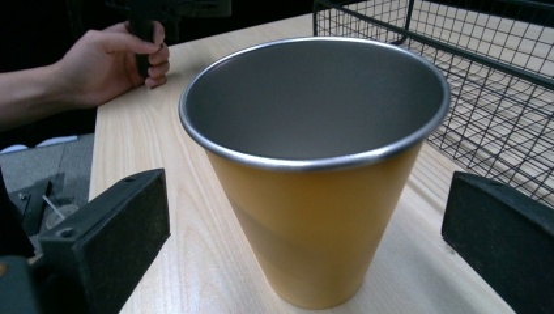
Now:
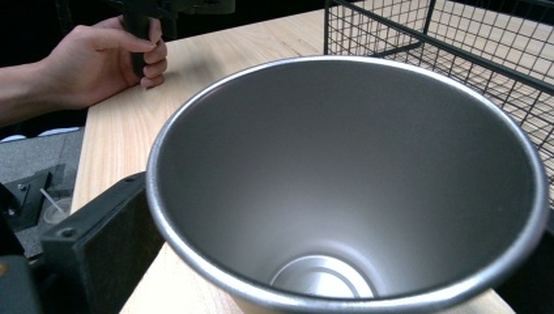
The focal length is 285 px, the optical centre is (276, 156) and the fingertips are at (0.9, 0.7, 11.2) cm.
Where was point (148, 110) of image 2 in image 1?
[153, 107]
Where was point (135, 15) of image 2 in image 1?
[141, 19]
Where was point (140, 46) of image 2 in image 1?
[145, 48]
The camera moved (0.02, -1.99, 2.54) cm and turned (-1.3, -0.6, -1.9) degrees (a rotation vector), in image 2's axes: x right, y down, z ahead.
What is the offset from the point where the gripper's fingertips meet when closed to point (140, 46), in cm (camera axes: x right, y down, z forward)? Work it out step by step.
In image 1: (145, 48)
Lens distortion: small
Corrected for the turn = (145, 48) rotated by (1.3, 0.6, 1.9) degrees = (151, 37)
Shift in x = 151 − 140 = 11 px
Pixels from centre = 151 − 276 = -125 px
Depth = (focal length × move right − pixels from centre × move ahead) / shift = (285 × 0.02 − (-125) × 2.54) / 11 = (5.7 − (-317.5)) / 11 = 323.2 / 11 = 29.4 cm
Right of the camera ≈ -14.2 cm
Down from the camera ≈ -11.5 cm
From the fingertips = (right, down, depth) − fingertips = (-14.2, -11.5, 29.4) − (0.9, 0.7, 11.2) = (-15.1, -12.2, 18.2) cm
If I closed now, would that point be between the fingertips? no
